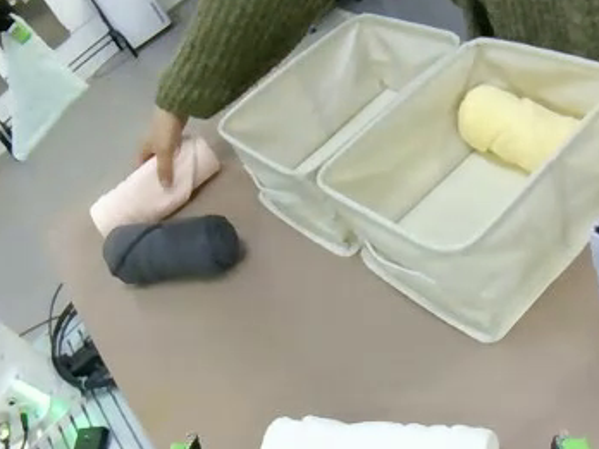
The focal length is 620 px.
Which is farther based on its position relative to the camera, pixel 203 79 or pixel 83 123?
pixel 83 123

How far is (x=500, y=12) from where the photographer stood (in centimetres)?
70.5

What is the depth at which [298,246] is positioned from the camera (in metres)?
0.81

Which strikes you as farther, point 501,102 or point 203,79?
point 203,79

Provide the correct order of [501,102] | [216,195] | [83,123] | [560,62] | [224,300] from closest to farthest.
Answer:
[560,62]
[501,102]
[224,300]
[216,195]
[83,123]

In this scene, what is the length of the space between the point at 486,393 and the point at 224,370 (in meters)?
0.31

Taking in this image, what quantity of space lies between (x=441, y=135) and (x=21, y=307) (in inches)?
97.27

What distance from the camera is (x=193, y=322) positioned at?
2.627ft

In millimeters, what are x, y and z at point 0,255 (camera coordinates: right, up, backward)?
(-1614, -135, -3108)

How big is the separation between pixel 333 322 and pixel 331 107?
1.164ft

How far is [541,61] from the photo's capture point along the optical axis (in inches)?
25.20

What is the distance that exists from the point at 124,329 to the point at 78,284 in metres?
0.18

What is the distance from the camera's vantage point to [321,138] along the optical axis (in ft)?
3.02

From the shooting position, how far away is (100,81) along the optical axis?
412.3cm

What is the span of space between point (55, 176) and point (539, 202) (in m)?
3.31

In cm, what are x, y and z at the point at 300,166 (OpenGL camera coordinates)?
(0.1, 8.6, -91.5)

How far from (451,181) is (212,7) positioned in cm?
37.9

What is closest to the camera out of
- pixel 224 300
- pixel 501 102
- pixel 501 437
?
pixel 501 437

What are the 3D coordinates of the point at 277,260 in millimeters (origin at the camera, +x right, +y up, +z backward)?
(-28, -46, -807)

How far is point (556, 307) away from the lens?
58.4 centimetres

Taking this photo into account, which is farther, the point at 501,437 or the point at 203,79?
the point at 203,79

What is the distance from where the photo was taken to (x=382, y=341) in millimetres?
651

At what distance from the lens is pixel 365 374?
0.63 metres
